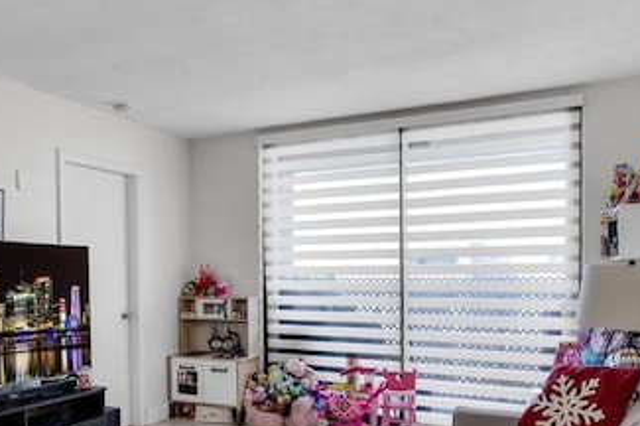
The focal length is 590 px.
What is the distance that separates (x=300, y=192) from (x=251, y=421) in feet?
6.53

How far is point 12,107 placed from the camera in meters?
3.78

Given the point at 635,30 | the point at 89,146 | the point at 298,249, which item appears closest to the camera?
the point at 635,30

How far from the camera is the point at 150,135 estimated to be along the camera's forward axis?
5091 mm

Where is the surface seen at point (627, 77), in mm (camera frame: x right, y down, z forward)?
(2016, -880, 4309)

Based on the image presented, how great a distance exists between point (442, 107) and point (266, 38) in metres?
1.91

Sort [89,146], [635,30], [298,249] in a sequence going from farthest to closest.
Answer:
[298,249] → [89,146] → [635,30]

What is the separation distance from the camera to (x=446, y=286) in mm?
4702

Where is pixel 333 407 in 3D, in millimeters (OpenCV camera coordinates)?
(93, 1516, 4566)

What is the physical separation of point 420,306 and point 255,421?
1.63m

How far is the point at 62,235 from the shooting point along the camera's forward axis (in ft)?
13.5

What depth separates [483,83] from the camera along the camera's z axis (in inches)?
168

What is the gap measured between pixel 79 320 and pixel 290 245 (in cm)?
203

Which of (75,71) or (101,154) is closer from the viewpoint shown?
(75,71)

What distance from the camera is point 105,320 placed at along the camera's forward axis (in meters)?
4.54

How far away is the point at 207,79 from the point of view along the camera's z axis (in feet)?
12.9

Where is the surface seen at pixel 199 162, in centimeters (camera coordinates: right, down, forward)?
(-116, -47, 558)

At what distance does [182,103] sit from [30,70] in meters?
1.14

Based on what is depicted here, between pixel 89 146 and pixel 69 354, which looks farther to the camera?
pixel 89 146

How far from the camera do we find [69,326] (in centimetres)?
368

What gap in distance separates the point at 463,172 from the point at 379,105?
2.69 feet

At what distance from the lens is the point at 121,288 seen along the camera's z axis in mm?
4759
